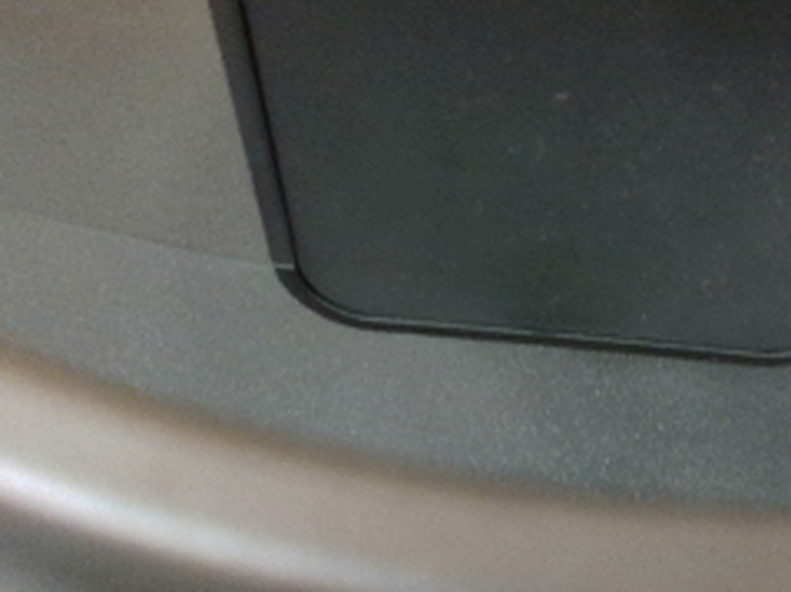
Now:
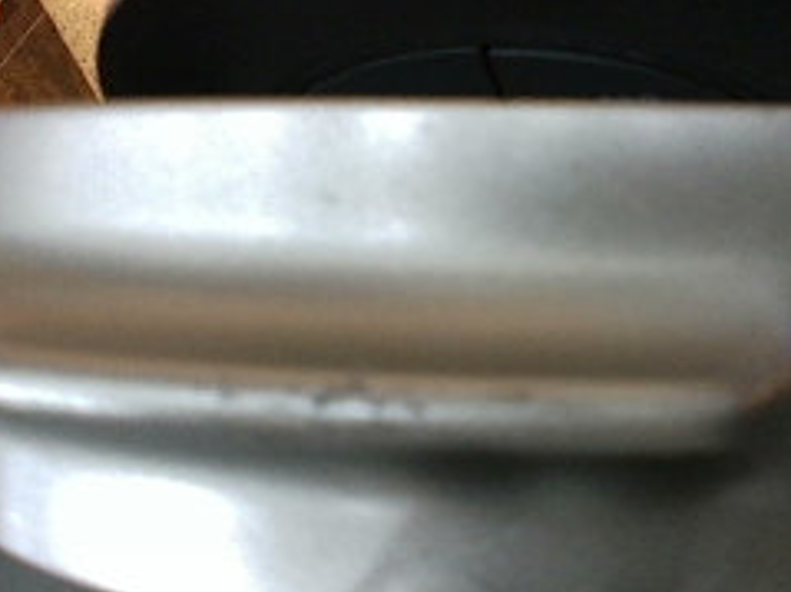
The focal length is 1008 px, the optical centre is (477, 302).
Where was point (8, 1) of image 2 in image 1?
out of view
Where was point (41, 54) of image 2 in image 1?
out of view
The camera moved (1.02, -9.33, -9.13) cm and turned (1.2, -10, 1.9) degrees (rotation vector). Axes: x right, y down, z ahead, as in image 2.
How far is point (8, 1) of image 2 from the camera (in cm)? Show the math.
Match in image 1: out of view, so can't triangulate
Estimated depth ≈ 54.8 cm
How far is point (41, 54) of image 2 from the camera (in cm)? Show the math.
Match in image 1: out of view, so can't triangulate
Estimated depth ≈ 55.6 cm
